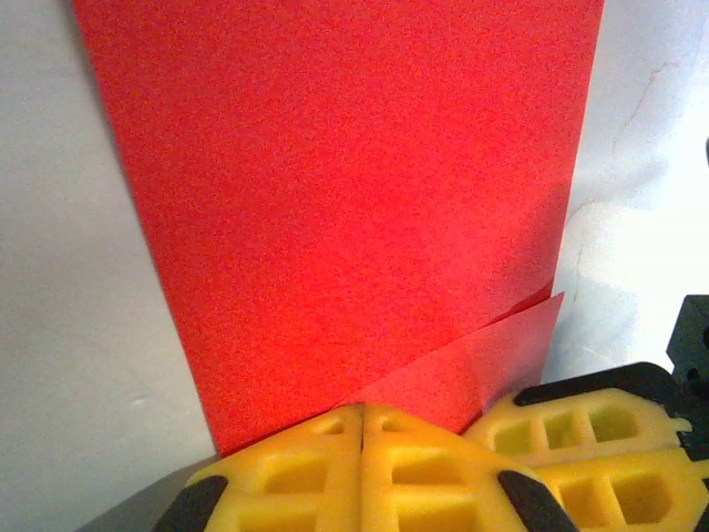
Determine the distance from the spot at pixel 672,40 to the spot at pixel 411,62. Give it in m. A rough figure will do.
0.12
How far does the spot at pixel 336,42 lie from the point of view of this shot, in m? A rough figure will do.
0.06
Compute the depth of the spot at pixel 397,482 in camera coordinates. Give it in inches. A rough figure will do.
3
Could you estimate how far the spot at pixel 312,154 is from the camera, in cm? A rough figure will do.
7
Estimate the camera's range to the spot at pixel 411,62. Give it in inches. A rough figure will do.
3
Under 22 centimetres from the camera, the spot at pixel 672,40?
Yes.
